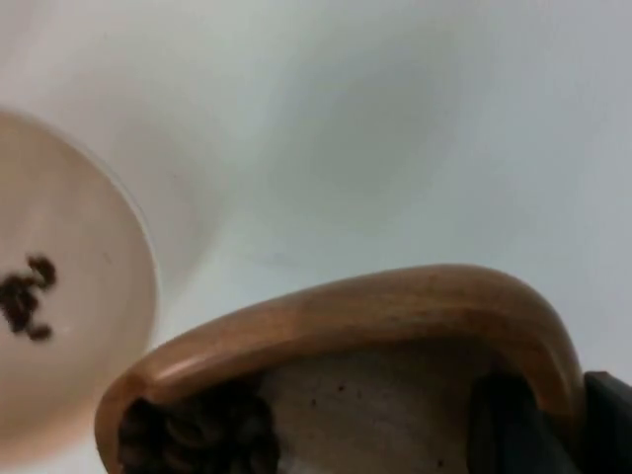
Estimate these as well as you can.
depth reading for the spot at pixel (x=382, y=326) (centimeters): 10
the spot at pixel (x=178, y=447) depth from viewpoint (centimeters): 12
line length the bowl at (x=79, y=296) to the cup at (x=395, y=316) (centimeters): 27
the bowl at (x=79, y=296) distance from viewpoint (centimeters): 34
more distant: the cup at (x=395, y=316) or the spot at pixel (x=389, y=379): spot at pixel (x=389, y=379)
